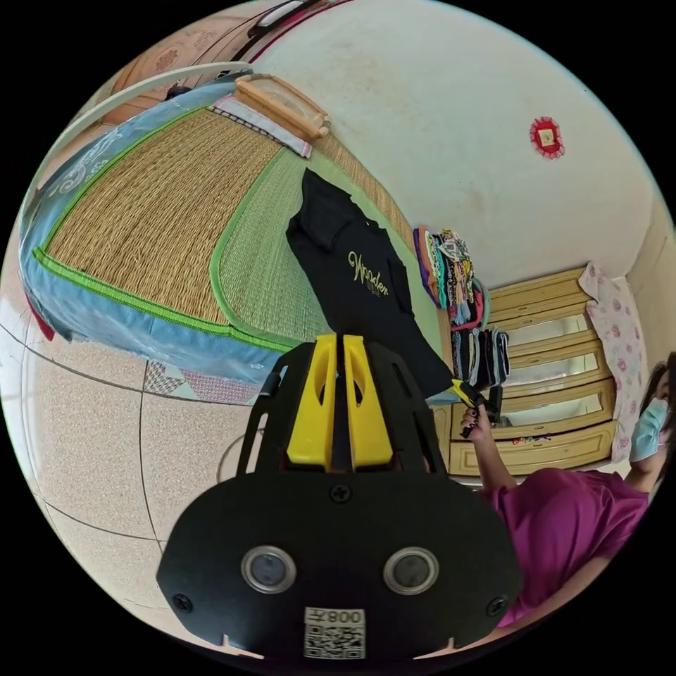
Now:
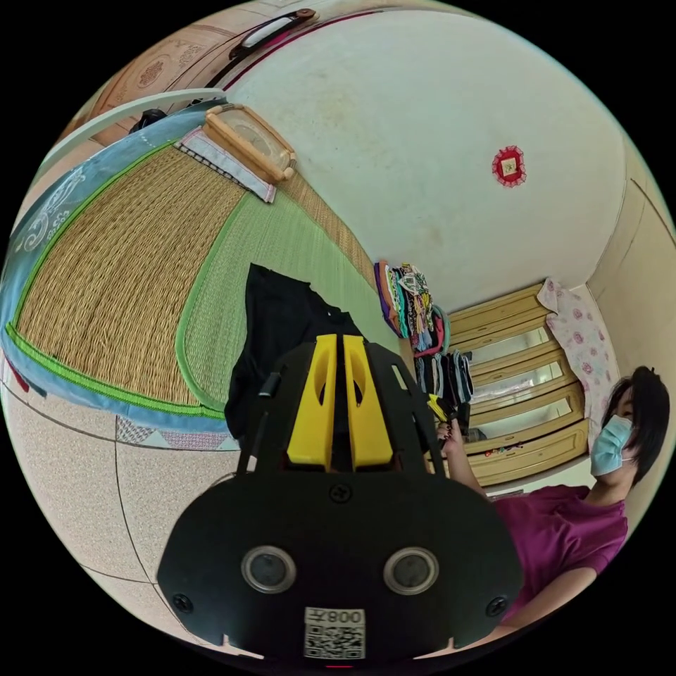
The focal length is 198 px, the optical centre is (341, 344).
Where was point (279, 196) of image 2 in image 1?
[315, 153]
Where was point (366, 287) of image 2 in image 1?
[405, 250]
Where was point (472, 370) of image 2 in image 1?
[510, 350]
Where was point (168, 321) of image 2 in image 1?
[204, 245]
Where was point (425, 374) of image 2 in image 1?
[461, 349]
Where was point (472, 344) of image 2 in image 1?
[512, 323]
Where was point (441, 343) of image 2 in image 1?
[480, 318]
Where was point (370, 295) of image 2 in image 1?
[409, 259]
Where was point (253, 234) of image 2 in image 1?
[291, 182]
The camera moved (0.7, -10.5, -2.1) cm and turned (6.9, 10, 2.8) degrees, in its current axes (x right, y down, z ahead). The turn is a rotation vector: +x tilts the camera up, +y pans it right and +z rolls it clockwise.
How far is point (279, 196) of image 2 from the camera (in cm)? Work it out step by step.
Match in image 1: (315, 153)
Lens distortion: too large to triangulate
Depth ≈ 76.3 cm
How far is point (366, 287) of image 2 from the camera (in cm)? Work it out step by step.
Match in image 1: (405, 250)
Lens distortion: too large to triangulate
Depth ≈ 142.7 cm
